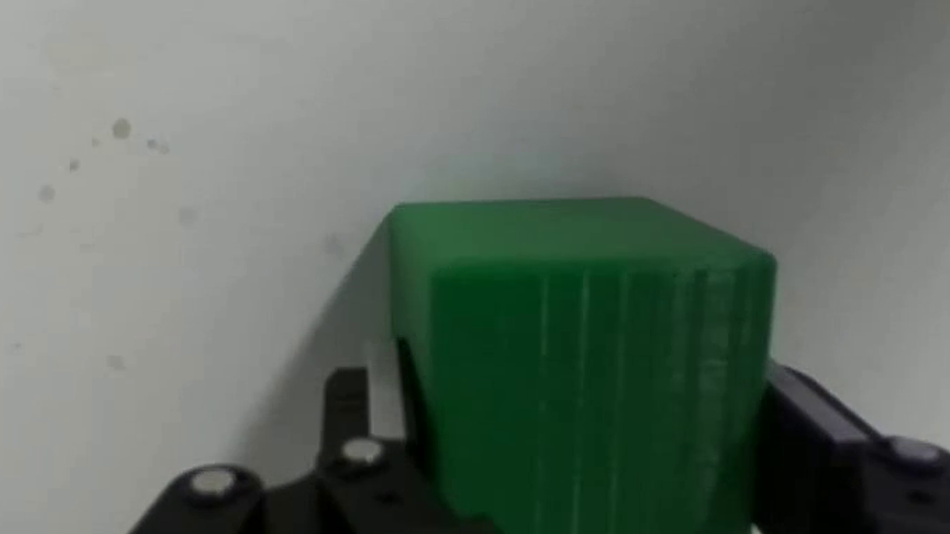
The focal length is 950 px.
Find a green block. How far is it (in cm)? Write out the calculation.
Pixel: (583, 307)
Edge pixels: (421, 391), (763, 382)
Span in pixels = √((763 - 421)² + (391 - 382)²) = 342 px
Physical span ≈ 5.2 cm
Depth = focal length × physical span / span in pixels = 950 × 5.2 / 342 = 14.4 cm
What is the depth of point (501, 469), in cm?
14.5
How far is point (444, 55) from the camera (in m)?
0.173
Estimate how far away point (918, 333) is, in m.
0.201
